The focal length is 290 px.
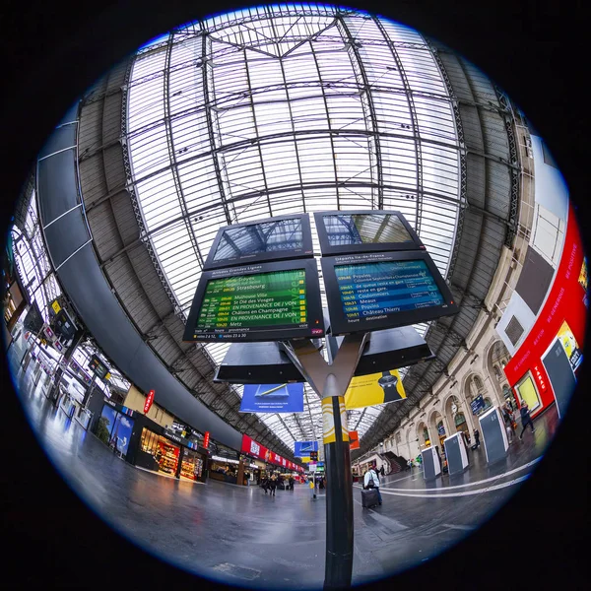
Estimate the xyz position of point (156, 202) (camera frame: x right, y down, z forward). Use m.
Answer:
(-7.75, -5.17, 16.09)

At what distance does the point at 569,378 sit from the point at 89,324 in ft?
45.0

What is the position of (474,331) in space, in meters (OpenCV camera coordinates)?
(10.73, 2.16, 17.38)

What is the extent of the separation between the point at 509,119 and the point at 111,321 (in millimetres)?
16451

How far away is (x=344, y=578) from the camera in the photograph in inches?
88.8

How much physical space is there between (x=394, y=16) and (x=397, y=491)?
13400 millimetres

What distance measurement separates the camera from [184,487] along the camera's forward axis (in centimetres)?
1062

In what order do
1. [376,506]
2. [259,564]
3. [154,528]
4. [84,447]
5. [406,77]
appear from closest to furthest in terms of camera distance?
[259,564] → [154,528] → [84,447] → [376,506] → [406,77]

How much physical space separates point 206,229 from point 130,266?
4.88 m

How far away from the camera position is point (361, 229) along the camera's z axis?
16.7 feet

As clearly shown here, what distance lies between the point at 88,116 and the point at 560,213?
16.2 m

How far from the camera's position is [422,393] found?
87.5ft

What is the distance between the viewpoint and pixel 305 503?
11.4 m

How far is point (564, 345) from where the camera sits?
2045mm

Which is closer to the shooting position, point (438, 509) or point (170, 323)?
point (438, 509)

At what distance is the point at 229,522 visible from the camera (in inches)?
180

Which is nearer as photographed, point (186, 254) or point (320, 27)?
point (320, 27)

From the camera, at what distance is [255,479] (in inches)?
1614

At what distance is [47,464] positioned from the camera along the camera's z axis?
1.60 m

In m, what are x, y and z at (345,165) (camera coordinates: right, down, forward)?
(3.02, -7.86, 17.56)

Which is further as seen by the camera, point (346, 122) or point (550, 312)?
point (346, 122)

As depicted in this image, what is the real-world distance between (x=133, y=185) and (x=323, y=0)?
626 inches

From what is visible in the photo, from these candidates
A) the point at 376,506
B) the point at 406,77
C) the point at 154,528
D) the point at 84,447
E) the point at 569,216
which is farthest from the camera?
the point at 406,77
